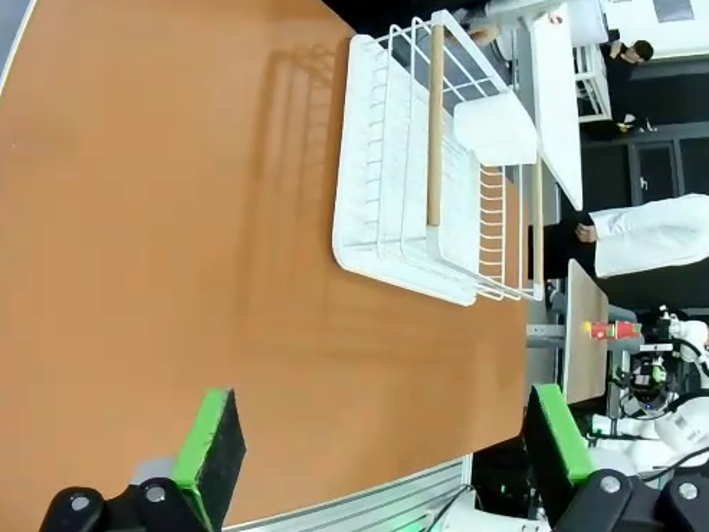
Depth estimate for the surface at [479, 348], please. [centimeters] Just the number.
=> 96.3
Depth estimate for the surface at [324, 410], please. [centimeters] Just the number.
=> 56.8
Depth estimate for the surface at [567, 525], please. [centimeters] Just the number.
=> 9.1
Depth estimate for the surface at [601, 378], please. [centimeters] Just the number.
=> 260.6
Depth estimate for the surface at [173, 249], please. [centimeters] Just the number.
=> 41.6
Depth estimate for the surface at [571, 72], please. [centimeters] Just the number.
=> 169.5
